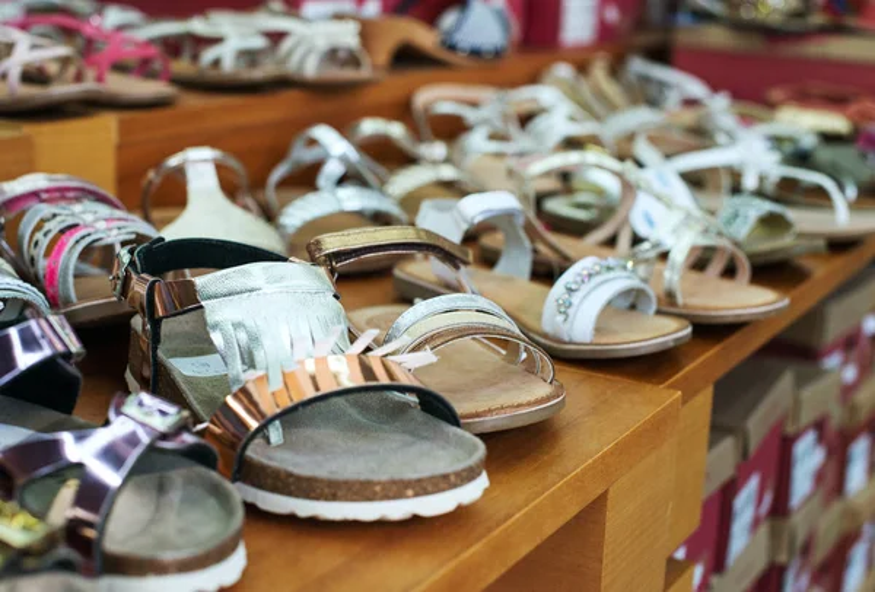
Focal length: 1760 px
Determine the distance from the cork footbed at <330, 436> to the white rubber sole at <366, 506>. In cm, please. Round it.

I'd say 6 cm.

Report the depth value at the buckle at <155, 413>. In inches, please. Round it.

About 29 in.

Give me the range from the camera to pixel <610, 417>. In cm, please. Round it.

Around 93 cm.

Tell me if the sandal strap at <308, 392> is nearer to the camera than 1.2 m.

yes

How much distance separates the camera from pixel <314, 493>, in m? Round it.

Its depth is about 0.77 m.

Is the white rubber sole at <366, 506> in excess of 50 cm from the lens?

yes

